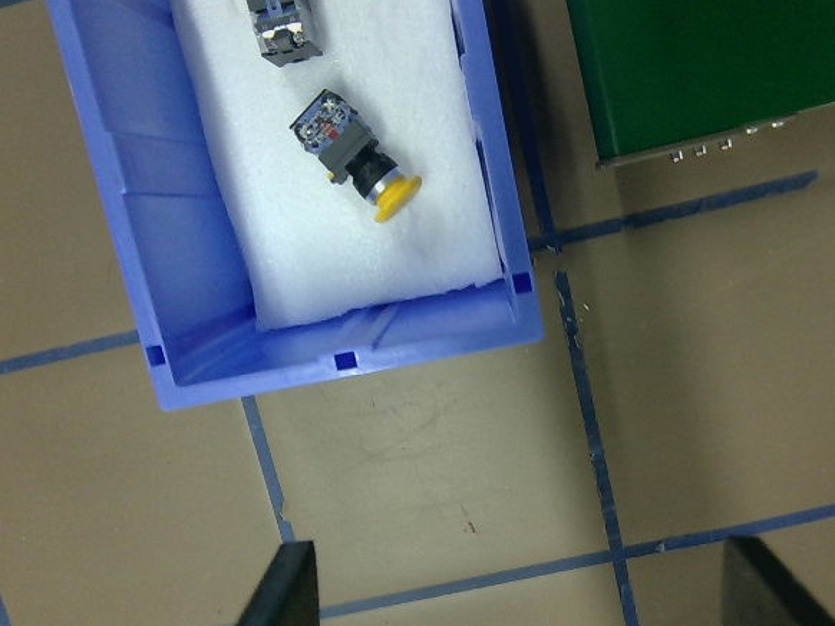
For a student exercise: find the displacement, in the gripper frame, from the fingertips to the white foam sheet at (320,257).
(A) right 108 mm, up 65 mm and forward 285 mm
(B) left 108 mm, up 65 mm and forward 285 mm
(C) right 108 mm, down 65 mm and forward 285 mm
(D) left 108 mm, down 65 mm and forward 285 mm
B
